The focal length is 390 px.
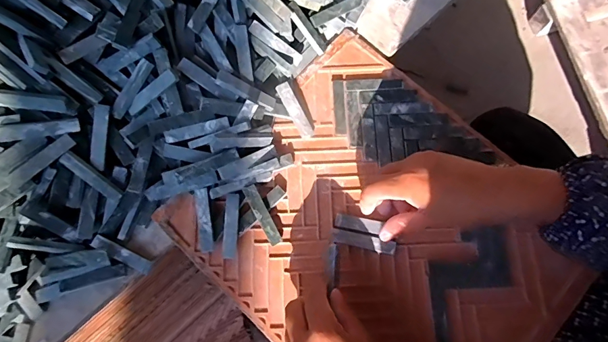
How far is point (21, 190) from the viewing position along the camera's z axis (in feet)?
1.129

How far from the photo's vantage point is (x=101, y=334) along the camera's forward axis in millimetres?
516

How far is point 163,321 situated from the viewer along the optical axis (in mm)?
521

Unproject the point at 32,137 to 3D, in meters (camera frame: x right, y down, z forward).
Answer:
(-0.236, -0.029, 0.338)

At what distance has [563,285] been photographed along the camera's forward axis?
0.370m

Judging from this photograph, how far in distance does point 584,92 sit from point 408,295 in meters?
0.726

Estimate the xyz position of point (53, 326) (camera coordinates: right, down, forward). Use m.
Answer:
(-0.237, 0.146, 0.367)

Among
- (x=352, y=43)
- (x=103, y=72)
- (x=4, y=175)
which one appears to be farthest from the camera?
(x=352, y=43)

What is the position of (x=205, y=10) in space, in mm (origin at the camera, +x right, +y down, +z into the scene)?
(-98, -158, 383)

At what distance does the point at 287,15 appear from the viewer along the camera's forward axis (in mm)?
401

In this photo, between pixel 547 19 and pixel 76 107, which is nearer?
pixel 76 107

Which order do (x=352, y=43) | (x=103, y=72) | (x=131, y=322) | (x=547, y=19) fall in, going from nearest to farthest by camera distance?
(x=103, y=72), (x=352, y=43), (x=131, y=322), (x=547, y=19)

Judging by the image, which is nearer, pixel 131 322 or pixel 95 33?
pixel 95 33

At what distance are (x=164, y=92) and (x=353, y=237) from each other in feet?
0.750

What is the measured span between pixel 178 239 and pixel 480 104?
76.0 cm

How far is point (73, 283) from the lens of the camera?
0.366 m

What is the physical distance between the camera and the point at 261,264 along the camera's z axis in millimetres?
384

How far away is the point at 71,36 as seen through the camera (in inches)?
13.63

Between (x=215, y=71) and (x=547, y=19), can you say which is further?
(x=547, y=19)

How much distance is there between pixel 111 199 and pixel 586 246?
405 millimetres

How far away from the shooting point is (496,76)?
35.42 inches

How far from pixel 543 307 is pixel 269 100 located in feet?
1.084

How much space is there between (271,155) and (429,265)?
0.622 feet
